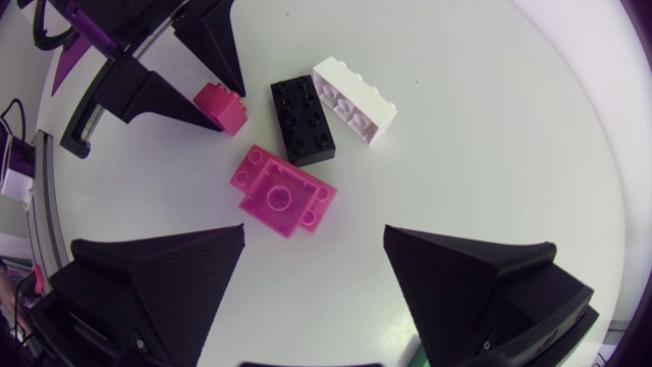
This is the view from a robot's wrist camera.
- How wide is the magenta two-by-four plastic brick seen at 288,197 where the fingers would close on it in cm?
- About 3.3 cm
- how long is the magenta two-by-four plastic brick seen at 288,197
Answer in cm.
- About 6.0 cm
